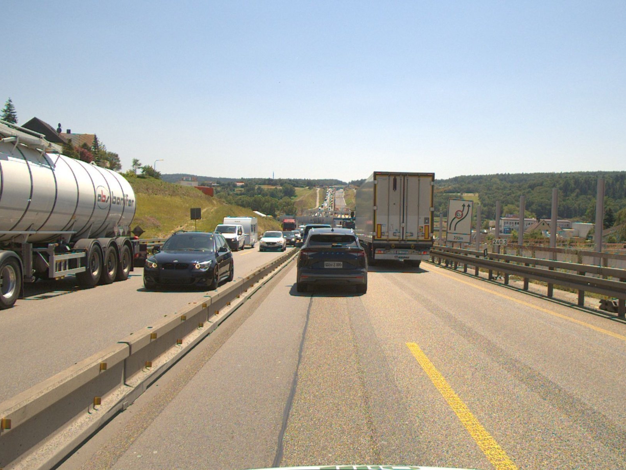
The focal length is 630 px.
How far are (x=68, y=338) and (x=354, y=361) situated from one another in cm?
428

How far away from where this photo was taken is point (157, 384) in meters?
6.26

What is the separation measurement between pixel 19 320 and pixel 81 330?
1.77 m

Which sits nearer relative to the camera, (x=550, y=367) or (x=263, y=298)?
(x=550, y=367)

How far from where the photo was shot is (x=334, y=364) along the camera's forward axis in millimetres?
7354

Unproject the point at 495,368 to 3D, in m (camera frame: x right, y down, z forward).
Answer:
(2.10, 1.46, 7.19)

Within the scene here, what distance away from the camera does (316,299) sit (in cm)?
1426

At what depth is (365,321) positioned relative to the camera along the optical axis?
1095cm

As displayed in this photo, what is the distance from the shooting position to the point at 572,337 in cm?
952

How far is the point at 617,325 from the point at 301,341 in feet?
18.9

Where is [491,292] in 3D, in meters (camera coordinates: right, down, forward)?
(4.76, 1.47, 16.71)

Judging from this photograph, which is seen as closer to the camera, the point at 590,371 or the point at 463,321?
the point at 590,371

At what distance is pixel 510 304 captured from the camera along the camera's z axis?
1415cm

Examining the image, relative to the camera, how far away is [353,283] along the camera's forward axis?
603 inches

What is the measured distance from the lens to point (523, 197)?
34.6 meters

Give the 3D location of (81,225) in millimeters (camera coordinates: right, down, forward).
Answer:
(-6024, -236, 16716)

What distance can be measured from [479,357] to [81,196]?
11512mm

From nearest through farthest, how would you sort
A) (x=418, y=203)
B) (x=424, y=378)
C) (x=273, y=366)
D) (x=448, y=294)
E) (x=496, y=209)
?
1. (x=424, y=378)
2. (x=273, y=366)
3. (x=448, y=294)
4. (x=418, y=203)
5. (x=496, y=209)

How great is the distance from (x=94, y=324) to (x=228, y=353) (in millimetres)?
3373

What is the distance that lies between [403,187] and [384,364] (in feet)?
63.8

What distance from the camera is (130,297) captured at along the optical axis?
571 inches

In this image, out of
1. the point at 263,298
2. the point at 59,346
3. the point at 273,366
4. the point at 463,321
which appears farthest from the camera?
the point at 263,298

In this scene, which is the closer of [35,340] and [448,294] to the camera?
[35,340]
